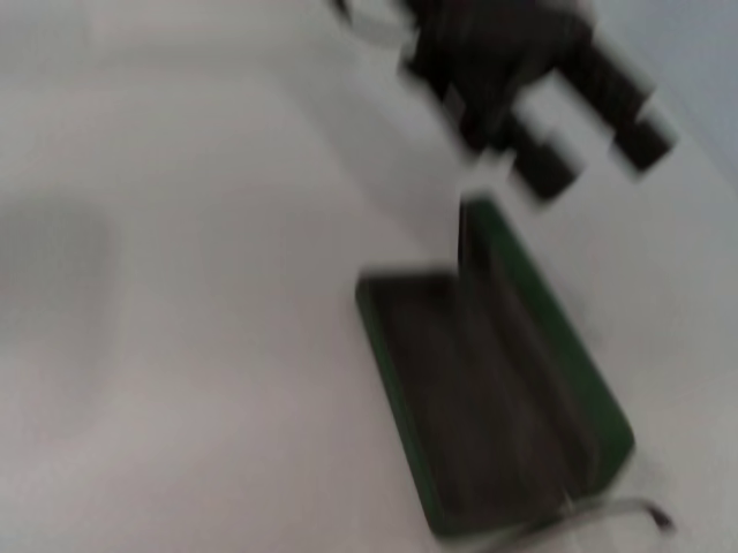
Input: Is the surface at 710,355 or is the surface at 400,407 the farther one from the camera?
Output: The farther one is the surface at 710,355.
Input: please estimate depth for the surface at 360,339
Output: The camera is 39.8 cm from the surface at 360,339.
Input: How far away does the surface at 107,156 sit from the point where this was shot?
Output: Roughly 43.1 cm.
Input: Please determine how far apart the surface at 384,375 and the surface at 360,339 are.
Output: My estimate is 2.9 cm.
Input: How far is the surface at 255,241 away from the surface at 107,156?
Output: They're about 10.6 cm apart.
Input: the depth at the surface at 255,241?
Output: I'd estimate 41.9 cm.
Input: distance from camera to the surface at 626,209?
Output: Its depth is about 52.6 cm.
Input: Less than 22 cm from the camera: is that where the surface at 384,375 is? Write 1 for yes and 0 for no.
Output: 0
